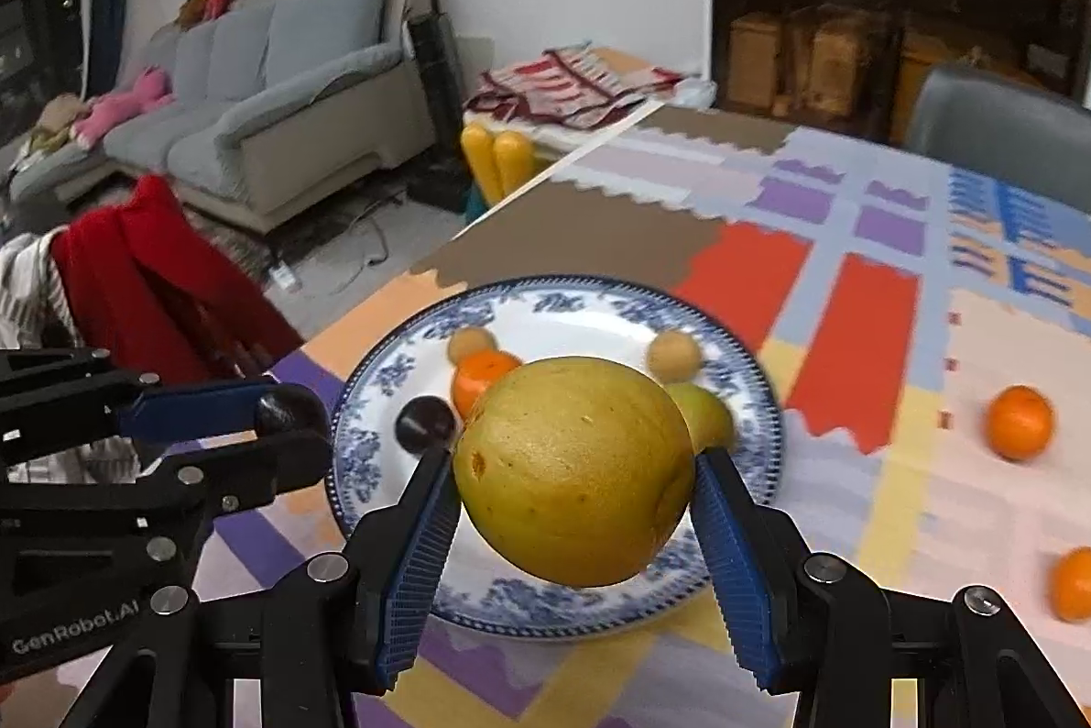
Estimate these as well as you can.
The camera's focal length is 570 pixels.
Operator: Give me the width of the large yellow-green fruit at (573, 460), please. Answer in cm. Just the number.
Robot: 4.4
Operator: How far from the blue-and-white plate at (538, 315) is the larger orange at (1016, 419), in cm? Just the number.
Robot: 27.0
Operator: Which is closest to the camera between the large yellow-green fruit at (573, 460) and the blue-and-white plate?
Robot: large yellow-green fruit
